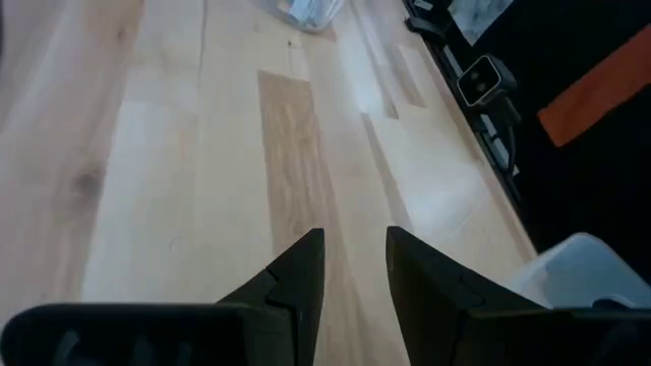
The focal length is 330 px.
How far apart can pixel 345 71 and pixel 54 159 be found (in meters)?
0.238

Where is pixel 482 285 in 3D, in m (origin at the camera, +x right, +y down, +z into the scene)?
(0.032, 0.020, 0.067)

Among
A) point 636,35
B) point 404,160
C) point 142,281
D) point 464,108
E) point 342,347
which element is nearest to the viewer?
point 142,281

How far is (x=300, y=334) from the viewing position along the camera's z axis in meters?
0.063

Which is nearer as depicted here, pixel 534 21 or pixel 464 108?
pixel 464 108

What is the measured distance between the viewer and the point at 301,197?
0.704 feet

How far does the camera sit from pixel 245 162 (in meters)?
0.212

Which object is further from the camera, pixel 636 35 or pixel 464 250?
pixel 636 35

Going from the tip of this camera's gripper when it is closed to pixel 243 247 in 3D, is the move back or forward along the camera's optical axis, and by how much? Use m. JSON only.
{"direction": "forward", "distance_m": 0.071}

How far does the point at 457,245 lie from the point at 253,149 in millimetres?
165

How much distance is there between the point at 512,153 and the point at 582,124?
5.818 feet

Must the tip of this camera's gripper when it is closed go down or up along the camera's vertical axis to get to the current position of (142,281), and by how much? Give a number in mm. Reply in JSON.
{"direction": "down", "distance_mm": 25}

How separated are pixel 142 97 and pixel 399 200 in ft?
0.620

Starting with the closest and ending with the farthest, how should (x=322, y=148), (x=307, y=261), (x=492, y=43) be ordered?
(x=307, y=261) → (x=322, y=148) → (x=492, y=43)

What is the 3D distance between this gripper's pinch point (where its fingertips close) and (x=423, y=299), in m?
0.037

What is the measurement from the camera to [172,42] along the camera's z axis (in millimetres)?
245

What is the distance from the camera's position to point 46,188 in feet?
0.513

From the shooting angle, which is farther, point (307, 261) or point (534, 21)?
point (534, 21)

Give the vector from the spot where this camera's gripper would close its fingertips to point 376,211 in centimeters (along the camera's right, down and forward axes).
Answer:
(2.5, -0.1, 12.5)

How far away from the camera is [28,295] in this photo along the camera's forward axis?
0.132 metres

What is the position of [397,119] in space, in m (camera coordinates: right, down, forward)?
(0.065, -0.063, 0.308)

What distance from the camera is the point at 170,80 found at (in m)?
0.223

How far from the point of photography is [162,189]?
0.590 ft

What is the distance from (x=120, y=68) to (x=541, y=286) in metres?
0.345

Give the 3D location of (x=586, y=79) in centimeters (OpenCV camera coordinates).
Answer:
(133.2, -55.0, 167.9)

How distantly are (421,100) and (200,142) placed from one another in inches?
9.31

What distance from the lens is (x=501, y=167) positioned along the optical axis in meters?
0.335
